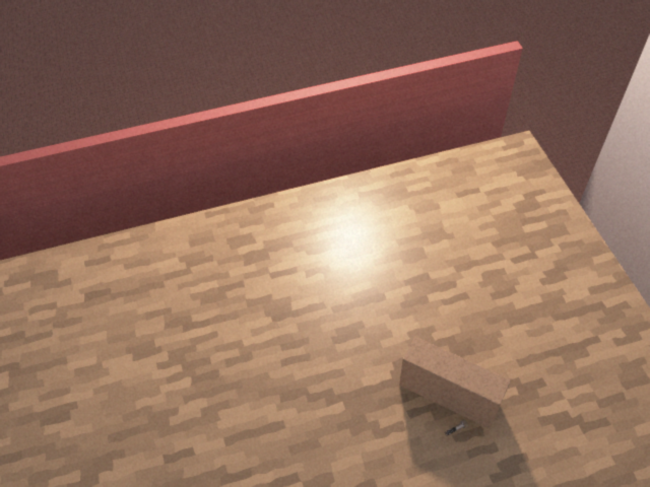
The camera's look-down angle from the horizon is 54°.
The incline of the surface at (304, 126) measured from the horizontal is 90°.
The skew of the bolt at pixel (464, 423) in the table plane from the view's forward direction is 64°.
